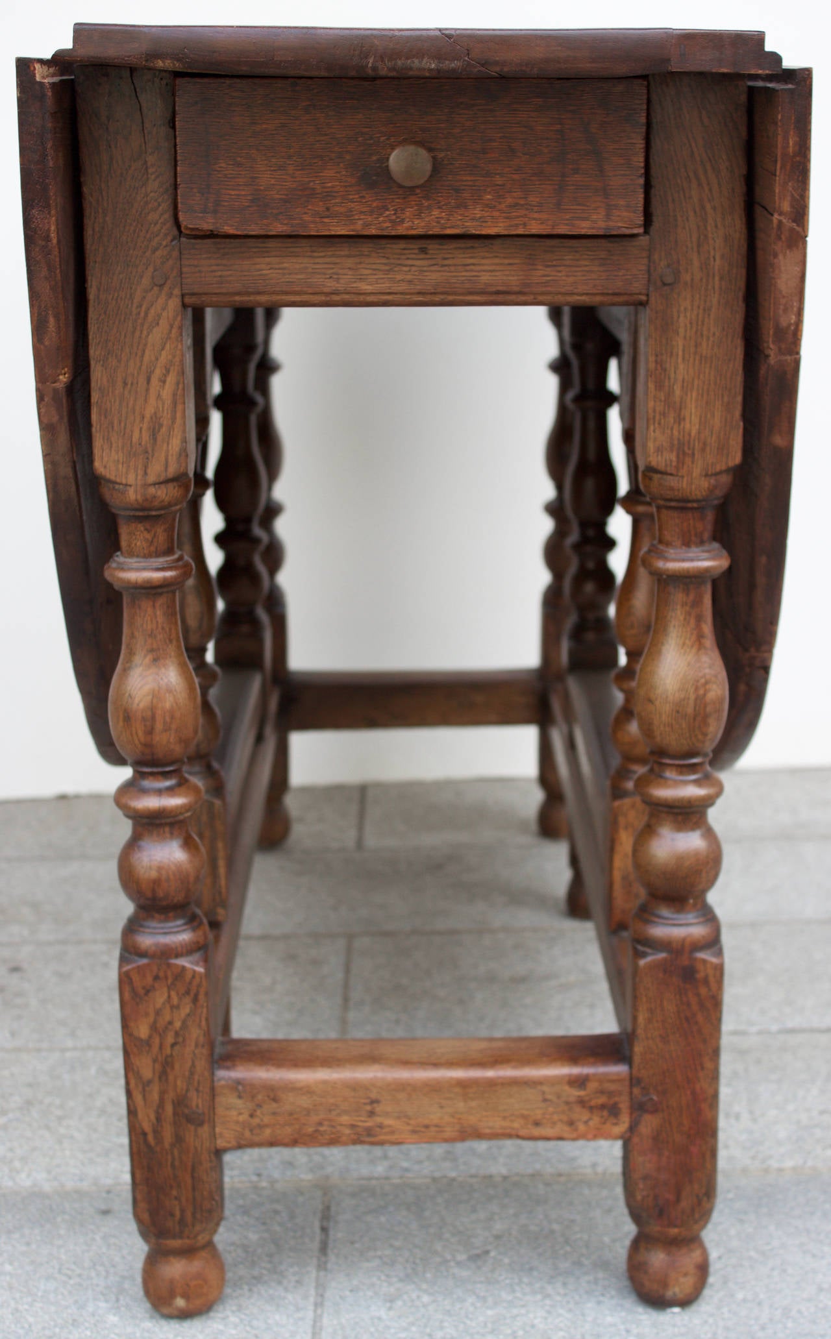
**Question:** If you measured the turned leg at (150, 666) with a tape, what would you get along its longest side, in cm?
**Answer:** 72.6 centimeters, roughly.

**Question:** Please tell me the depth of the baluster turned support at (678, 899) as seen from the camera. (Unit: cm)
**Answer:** Looks like 140.0 centimeters.

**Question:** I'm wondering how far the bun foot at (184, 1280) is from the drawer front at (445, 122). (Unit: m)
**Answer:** My estimate is 0.717 meters.

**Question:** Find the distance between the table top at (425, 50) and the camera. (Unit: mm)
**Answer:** Roughly 1225 millimeters from the viewpoint.

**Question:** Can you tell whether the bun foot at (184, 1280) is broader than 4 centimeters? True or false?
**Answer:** true

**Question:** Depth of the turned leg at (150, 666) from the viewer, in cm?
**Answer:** That's 135.6 centimeters.

